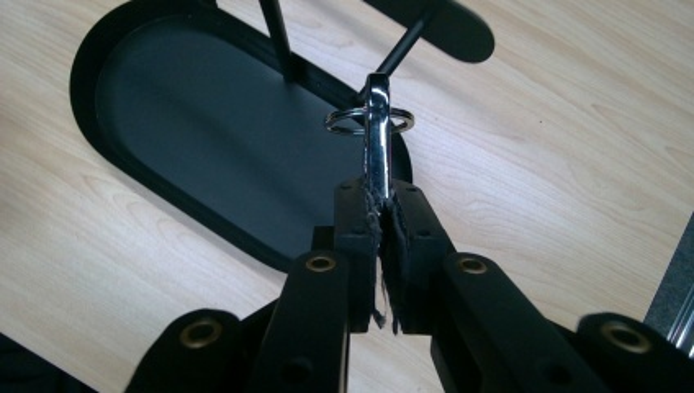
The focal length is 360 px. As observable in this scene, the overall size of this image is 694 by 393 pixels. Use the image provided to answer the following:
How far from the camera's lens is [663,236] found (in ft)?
1.01

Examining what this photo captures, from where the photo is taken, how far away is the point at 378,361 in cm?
29.4

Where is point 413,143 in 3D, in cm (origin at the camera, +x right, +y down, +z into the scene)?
(5.9, -4.6, 31.3)

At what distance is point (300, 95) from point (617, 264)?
313 mm

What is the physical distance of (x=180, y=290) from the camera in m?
0.30

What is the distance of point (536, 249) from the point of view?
30.4cm

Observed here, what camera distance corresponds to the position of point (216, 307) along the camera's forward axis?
0.965 ft

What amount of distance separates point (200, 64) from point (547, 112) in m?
0.31

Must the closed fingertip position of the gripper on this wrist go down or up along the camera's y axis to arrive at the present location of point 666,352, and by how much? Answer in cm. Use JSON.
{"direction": "down", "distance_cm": 1.8}

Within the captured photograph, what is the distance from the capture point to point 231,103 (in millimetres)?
313

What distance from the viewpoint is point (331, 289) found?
0.220ft

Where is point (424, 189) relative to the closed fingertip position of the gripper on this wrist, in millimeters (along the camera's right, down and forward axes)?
(59, -13, 196)

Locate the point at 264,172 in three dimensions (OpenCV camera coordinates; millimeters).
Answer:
(-71, -20, 308)

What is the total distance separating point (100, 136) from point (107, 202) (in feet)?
0.19

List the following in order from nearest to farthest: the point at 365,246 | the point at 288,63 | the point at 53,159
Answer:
the point at 365,246
the point at 288,63
the point at 53,159

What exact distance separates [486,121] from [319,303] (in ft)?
0.97

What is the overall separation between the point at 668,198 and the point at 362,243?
0.36 m

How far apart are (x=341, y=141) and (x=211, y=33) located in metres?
0.15

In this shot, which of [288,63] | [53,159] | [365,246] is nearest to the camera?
[365,246]

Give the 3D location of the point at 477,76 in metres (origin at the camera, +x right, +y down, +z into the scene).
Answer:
(0.119, -0.109, 0.322)

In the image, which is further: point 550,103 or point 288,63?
point 550,103

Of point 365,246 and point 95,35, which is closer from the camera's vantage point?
point 365,246

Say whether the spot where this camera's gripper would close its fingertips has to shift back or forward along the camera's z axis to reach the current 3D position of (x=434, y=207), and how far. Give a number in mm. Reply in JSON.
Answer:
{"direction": "forward", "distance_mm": 195}

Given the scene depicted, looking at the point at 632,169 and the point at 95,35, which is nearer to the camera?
the point at 95,35

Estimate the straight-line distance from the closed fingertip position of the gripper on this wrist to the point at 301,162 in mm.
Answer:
206

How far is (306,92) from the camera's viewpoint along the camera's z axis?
1.033 ft

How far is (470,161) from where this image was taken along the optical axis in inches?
12.27
